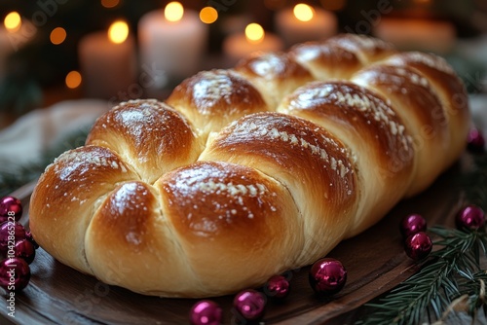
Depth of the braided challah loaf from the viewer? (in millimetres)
639 mm.
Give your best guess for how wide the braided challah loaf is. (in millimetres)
128 mm.
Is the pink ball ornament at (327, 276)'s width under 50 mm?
Yes.
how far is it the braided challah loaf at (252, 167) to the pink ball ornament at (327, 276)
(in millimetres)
80 mm.
